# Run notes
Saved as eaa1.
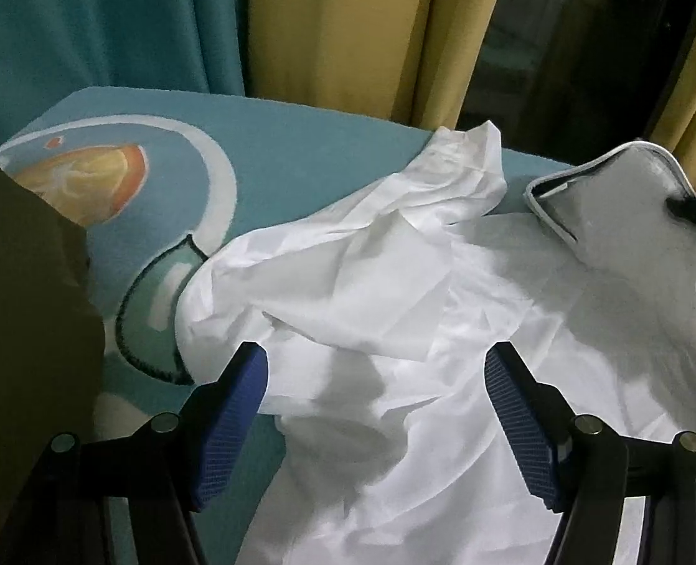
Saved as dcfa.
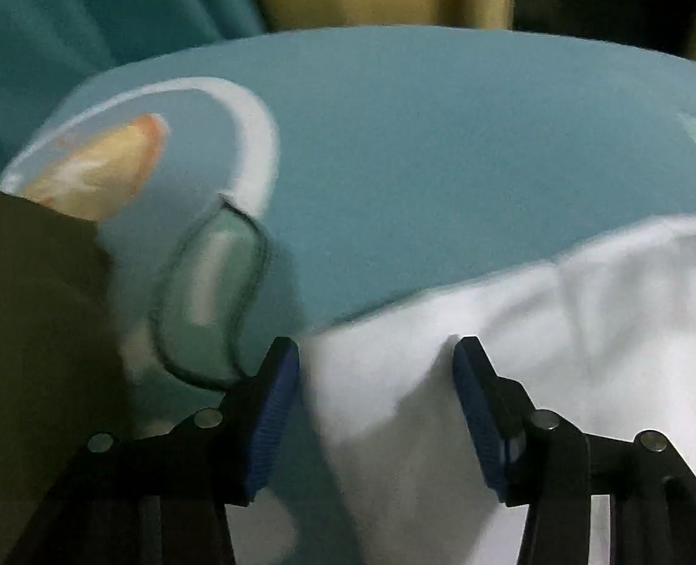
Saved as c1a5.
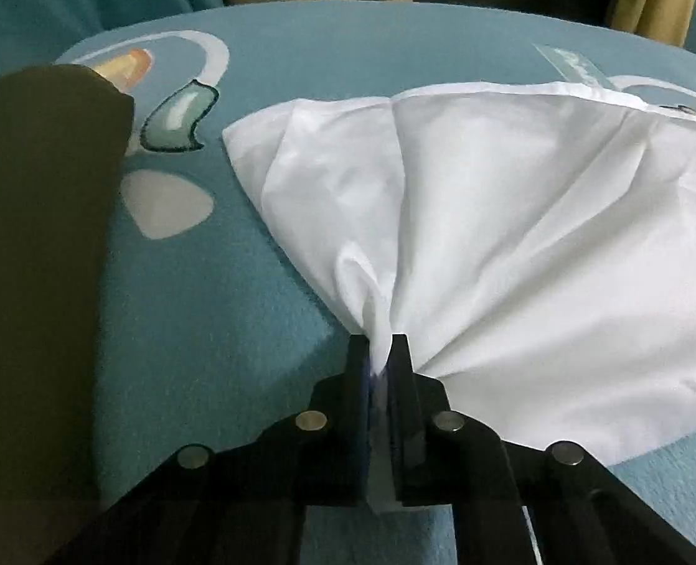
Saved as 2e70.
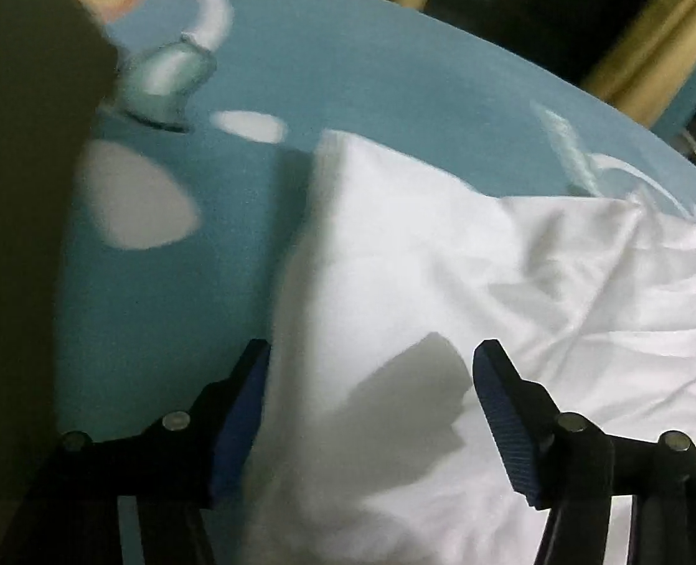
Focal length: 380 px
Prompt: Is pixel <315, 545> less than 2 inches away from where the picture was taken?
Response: No.

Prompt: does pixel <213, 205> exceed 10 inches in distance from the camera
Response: No.

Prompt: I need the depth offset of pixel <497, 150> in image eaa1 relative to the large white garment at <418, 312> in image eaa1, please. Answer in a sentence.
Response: Pixel <497, 150> in image eaa1 is farther by 5.5 inches.

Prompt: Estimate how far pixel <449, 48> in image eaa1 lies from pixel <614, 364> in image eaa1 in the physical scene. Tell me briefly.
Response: Approximately 12.6 inches.

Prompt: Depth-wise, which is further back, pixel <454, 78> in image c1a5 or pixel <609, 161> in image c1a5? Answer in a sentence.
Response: Pixel <454, 78> in image c1a5 is the more distant one.

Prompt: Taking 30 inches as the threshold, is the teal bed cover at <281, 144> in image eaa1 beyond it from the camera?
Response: No.

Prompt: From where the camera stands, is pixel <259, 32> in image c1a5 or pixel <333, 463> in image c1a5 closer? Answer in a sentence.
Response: It's pixel <333, 463> in image c1a5.

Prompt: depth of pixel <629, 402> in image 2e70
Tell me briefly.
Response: Looks like 5.3 inches.

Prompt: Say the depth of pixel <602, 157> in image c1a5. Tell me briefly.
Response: About 6.7 inches from the camera.

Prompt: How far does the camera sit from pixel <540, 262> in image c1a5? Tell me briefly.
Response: 5.4 inches or so.

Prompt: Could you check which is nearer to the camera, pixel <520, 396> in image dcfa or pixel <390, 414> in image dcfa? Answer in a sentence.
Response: Pixel <520, 396> in image dcfa is closer to the camera.

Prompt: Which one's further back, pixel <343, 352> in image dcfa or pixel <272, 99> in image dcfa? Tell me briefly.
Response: Looks like pixel <272, 99> in image dcfa.

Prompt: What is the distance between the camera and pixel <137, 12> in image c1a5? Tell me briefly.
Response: About 13.8 inches from the camera.

